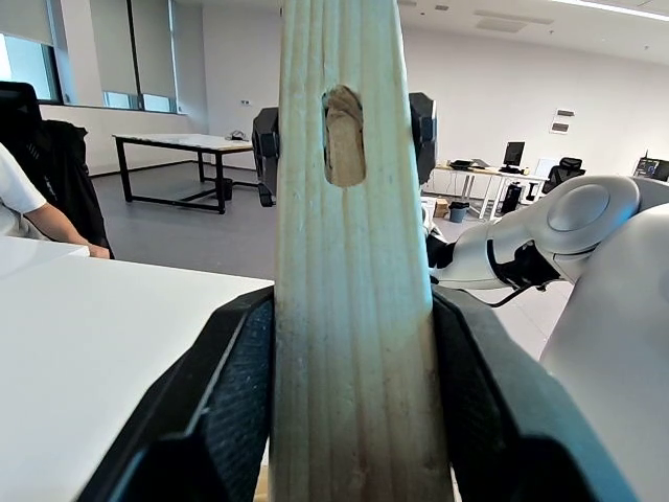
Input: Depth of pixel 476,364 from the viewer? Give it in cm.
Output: 5.8
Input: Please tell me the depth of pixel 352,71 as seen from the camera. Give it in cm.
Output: 10.0
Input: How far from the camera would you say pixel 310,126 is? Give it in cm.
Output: 9.5
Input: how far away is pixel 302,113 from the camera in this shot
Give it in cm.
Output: 9.6
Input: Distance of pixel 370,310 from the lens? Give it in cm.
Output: 7.8
